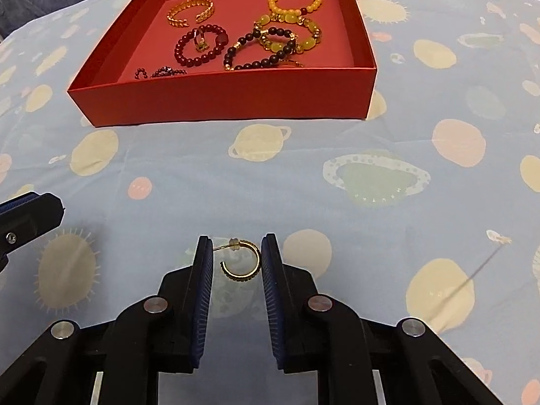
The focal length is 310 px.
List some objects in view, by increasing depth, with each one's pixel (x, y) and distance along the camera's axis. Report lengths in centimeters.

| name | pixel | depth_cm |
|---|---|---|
| gold bracelet | [302, 46] | 26.1 |
| black bead bracelet | [256, 34] | 27.5 |
| dark red bead bracelet | [221, 40] | 29.0 |

